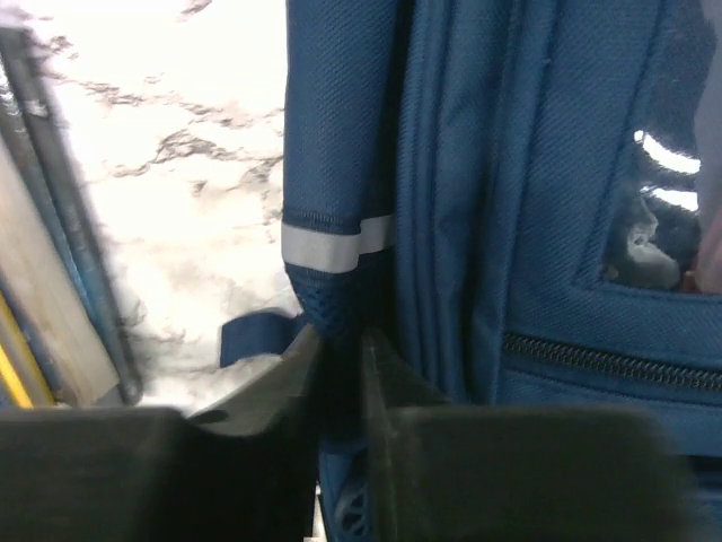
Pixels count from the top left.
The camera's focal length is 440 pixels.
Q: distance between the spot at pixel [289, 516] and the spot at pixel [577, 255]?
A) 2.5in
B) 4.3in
B)

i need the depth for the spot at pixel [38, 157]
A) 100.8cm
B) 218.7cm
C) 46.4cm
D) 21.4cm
D)

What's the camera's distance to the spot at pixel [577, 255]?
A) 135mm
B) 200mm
A)

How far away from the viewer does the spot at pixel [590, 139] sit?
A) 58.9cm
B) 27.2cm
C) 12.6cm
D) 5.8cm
C)

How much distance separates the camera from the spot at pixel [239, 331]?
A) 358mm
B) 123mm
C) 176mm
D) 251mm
D)

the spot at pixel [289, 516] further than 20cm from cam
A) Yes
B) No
B)

